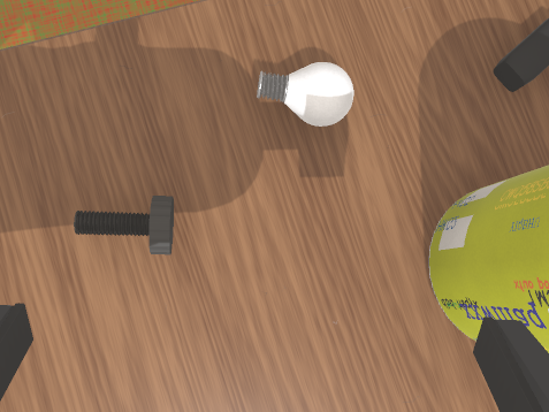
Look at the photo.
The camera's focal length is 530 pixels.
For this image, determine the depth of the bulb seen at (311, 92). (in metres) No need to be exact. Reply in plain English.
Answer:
Roughly 0.22m from the viewpoint.
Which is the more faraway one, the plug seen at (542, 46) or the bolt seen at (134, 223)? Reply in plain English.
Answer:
Probably the plug.
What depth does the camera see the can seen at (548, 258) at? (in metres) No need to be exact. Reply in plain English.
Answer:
Close to 0.15m.
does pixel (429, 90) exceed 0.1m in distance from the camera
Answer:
yes
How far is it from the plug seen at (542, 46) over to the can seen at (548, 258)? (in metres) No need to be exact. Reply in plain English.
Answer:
My estimate is 0.14m.
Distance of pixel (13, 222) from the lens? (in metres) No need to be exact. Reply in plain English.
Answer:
Around 0.22m.
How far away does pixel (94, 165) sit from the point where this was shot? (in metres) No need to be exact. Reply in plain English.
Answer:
Estimated at 0.23m.
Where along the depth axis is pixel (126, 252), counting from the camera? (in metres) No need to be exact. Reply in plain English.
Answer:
Close to 0.22m.
